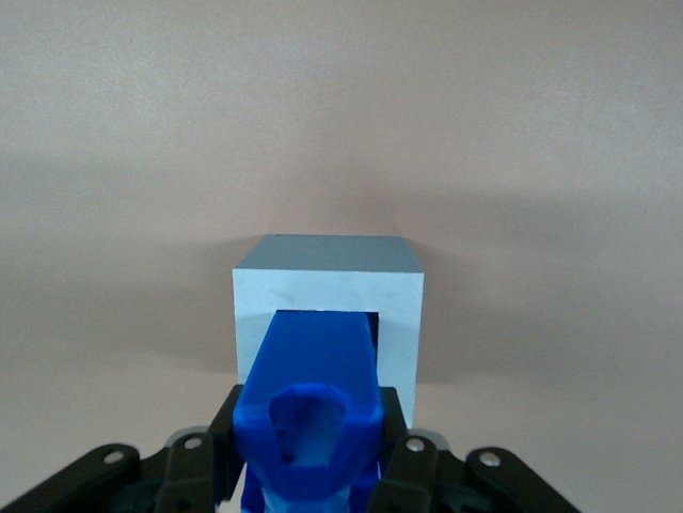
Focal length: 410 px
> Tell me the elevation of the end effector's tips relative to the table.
The drop is 126 mm.
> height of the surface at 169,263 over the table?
It's 0 mm up.
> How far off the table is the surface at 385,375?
Its height is 77 mm.
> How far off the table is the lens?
It's 261 mm up.
